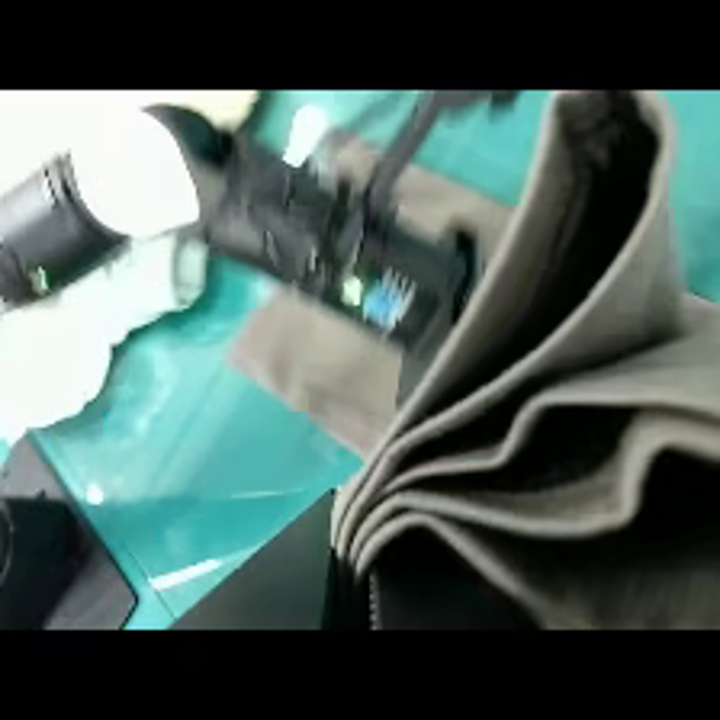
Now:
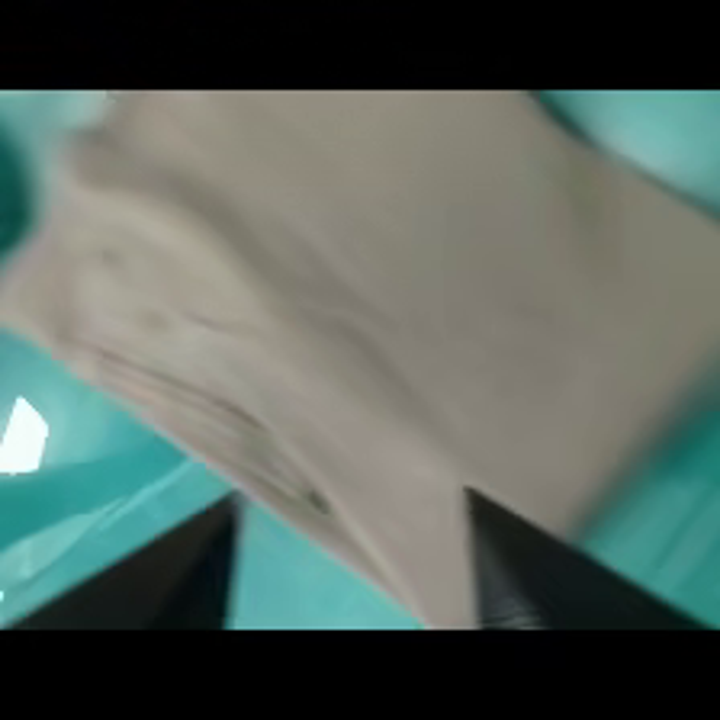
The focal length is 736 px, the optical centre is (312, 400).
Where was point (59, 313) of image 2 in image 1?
[288, 352]
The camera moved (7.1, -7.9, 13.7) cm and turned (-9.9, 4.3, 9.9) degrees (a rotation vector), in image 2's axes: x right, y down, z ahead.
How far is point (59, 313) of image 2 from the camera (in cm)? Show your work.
Same point in image 1: (288, 352)
Lens distortion: small
Corrected for the turn = (288, 352) rotated by (9.9, -4.3, -9.9) degrees = (212, 231)
Disparity in x = 212 - 59 = 153 px
Pixels from centre = 212 - 312 = -100 px
Depth = (focal length * move right - pixels from centre * move ahead) / disparity = (736 * 7.1 - (-100) * 13.7) / 153 = (5225.6 - (-1370)) / 153 = 6595.6 / 153 = 43.1 cm
